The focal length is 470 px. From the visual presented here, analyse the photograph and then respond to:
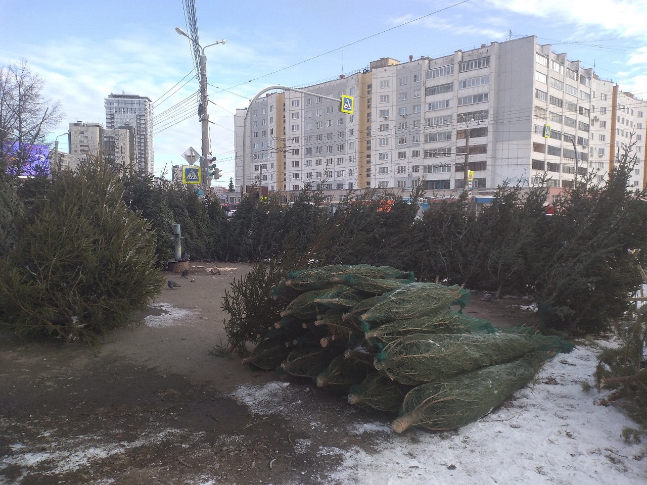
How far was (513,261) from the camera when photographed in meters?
8.27

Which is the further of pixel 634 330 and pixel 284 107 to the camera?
pixel 284 107

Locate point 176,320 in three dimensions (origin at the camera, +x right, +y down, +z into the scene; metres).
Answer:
(-2.26, 1.19, 7.20)

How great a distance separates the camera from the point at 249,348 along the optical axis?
5.96 metres

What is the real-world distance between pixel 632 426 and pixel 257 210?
441 inches

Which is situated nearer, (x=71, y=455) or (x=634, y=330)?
(x=71, y=455)

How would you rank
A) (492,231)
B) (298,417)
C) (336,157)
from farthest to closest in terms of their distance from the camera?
(336,157) > (492,231) > (298,417)

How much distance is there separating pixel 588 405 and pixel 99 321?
17.7ft

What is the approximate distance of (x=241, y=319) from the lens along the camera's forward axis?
5.42 metres

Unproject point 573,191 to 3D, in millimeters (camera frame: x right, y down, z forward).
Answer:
(4305, -882, 8039)

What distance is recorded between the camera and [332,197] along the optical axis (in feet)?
44.5

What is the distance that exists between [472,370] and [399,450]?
1043mm

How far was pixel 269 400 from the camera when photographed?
4.39 m

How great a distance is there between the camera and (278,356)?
507 cm

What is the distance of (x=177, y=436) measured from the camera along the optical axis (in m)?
3.66

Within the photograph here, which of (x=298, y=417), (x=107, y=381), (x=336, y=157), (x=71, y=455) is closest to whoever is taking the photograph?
(x=71, y=455)

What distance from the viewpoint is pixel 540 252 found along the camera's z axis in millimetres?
8188

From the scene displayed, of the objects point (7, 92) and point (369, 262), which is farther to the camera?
point (7, 92)

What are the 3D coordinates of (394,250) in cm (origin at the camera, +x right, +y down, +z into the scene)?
(151, 17, 1004)

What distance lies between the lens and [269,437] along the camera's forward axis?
369 centimetres

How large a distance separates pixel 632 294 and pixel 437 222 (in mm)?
3872

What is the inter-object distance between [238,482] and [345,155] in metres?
69.4

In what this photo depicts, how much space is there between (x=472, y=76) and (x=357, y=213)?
169 ft
